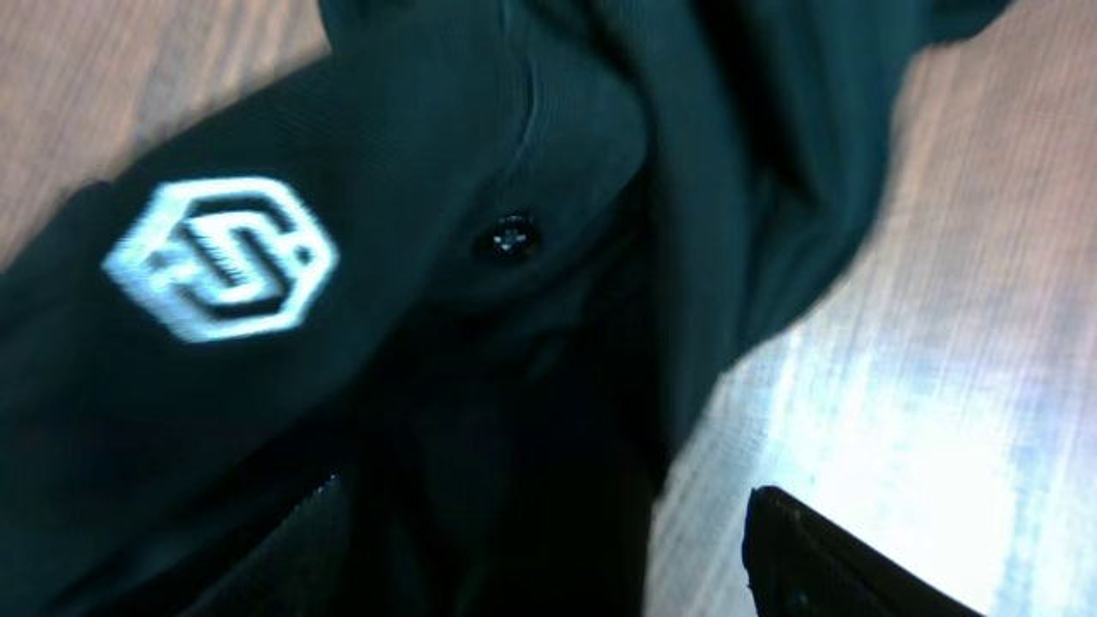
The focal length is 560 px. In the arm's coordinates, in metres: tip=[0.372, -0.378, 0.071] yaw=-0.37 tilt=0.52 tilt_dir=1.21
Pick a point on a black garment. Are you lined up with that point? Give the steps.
Black garment: pixel (477, 388)
Where the gripper would land: (546, 442)
Gap right in the image ≈ -0.020 m
Gap up in the image ≈ 0.015 m
Image right, in the arm's axes = (cos(yaw), sin(yaw)) = (cos(-0.37), sin(-0.37)) = (0.932, -0.362)
Image up, in the arm's axes = (-sin(yaw), cos(yaw)) = (0.362, 0.932)
Move = gap right × image right + gap up × image up = -0.020 × (0.932, -0.362) + 0.015 × (0.362, 0.932) = (-0.013, 0.021) m
New position = tip + move = (0.372, -0.378) + (-0.013, 0.021) = (0.359, -0.357) m
Distance to move = √((-0.013)² + 0.021²) = 0.025 m
Lined up (within 0.02 m)? 0.025 ≥ 0.02, so no
